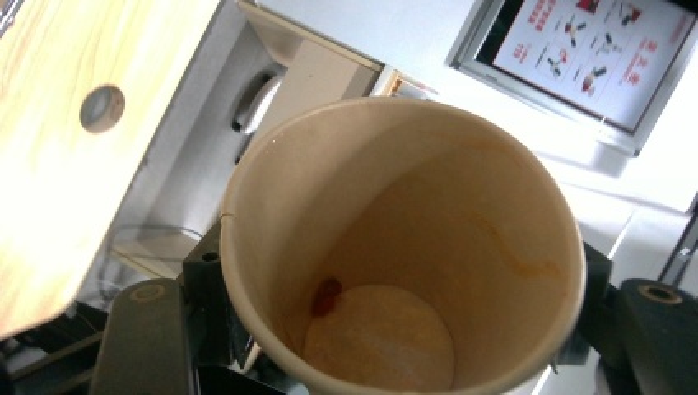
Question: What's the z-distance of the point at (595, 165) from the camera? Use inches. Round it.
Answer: Approximately 55 in.

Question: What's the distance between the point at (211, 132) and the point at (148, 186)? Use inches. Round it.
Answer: They're about 16 in apart.

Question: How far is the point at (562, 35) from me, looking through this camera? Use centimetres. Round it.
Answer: Its depth is about 133 cm.

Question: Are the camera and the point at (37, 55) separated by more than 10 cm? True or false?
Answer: True.

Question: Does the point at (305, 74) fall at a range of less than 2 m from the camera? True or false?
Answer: True.

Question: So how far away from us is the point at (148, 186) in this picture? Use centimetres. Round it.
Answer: Close to 149 cm.

